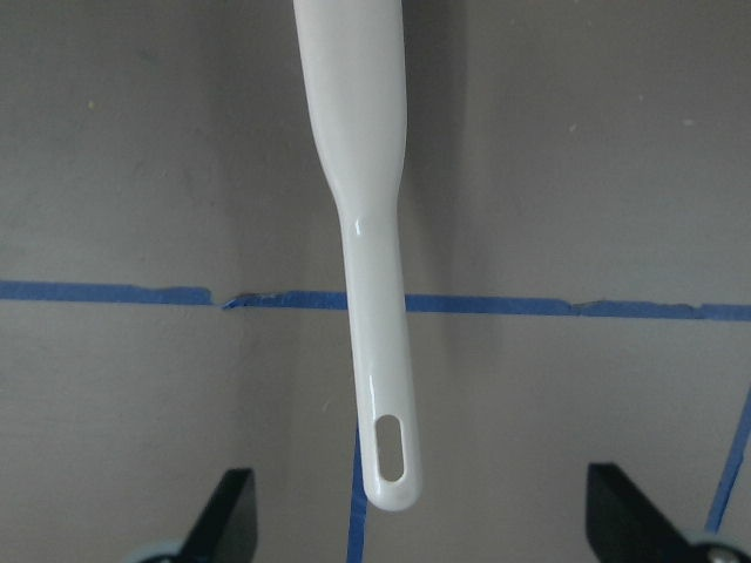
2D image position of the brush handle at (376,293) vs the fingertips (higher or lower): higher
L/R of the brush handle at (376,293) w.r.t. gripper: left
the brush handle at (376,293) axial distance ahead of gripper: 7cm
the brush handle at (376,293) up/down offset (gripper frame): up 5cm
